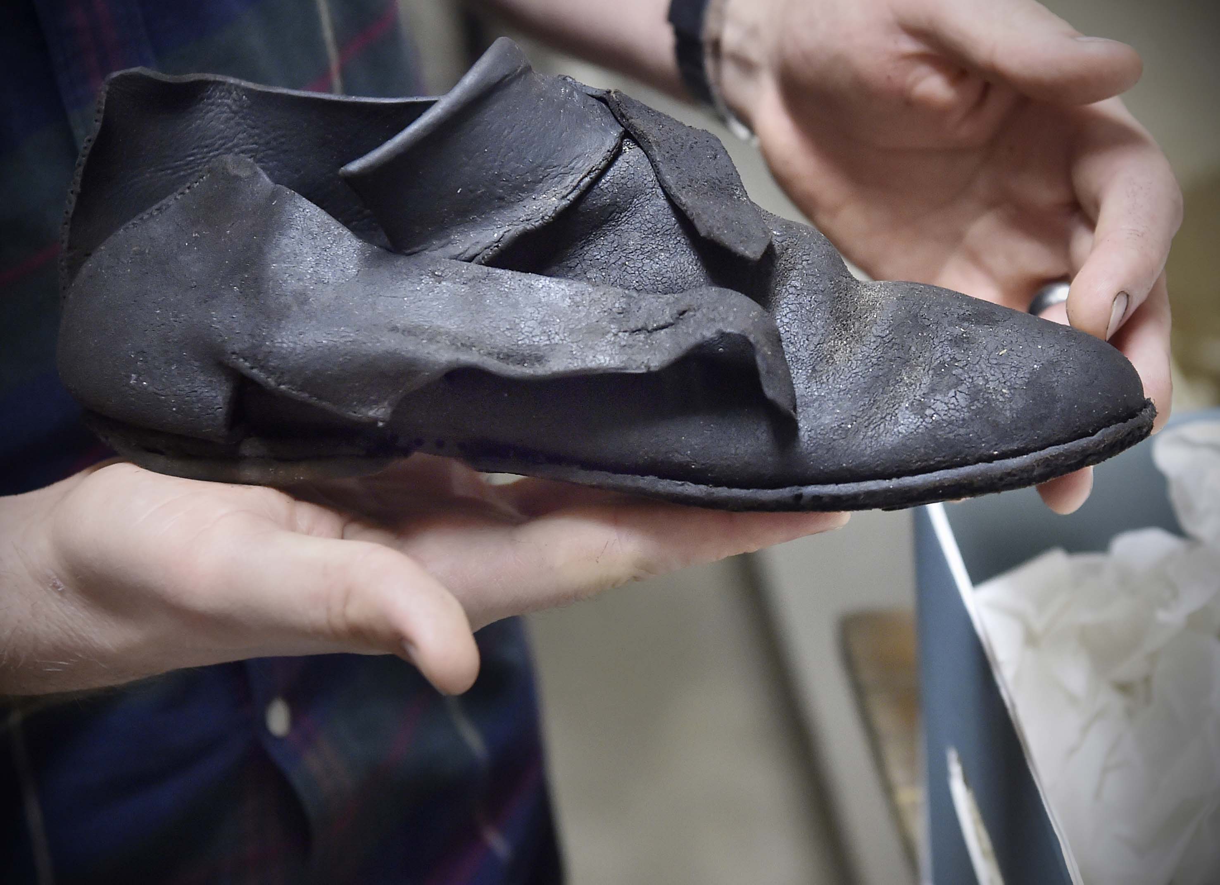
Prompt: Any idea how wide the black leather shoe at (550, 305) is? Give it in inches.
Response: around 3.5 in

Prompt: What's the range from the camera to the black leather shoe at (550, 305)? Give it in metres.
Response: around 0.286 m

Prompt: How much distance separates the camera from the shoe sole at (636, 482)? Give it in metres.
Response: around 0.298 m

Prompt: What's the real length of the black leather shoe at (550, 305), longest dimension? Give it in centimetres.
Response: around 25.5 cm

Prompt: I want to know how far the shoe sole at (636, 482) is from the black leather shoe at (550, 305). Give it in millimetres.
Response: around 46 mm

